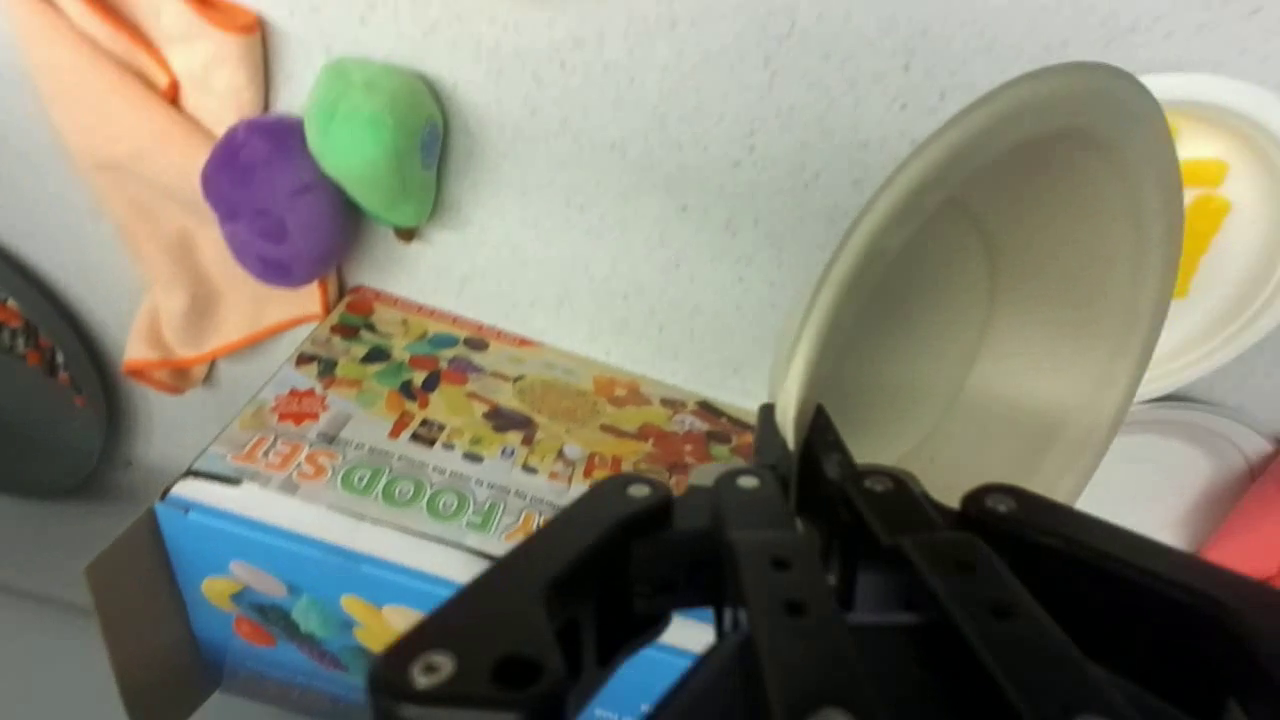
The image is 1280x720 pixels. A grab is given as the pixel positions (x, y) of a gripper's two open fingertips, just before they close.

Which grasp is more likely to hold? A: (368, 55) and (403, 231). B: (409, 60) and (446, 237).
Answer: A

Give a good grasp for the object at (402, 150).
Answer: [[300, 85], [449, 198]]

